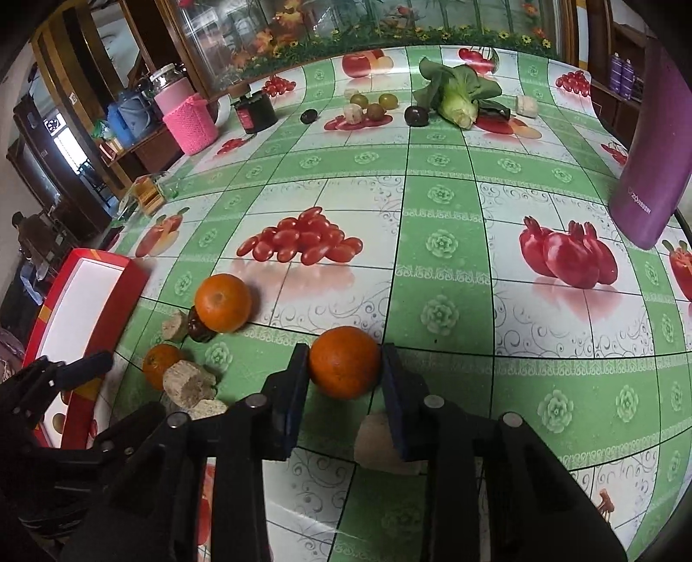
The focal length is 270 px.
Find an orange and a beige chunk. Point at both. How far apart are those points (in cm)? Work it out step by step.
Orange: pixel (344, 356), depth ≈ 10.3 cm
Beige chunk: pixel (188, 385), depth ≈ 11.6 cm
Difference across the image ≈ 8.5 cm
Depth difference = 11.6 - 10.3 = 1.3 cm
Straight-line distance = √(difference across the image² + depth difference²) = √(8.5² + 1.3²) = 8.6 cm
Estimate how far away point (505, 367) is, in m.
0.11
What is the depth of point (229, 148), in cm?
33.7
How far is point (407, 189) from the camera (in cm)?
18.8
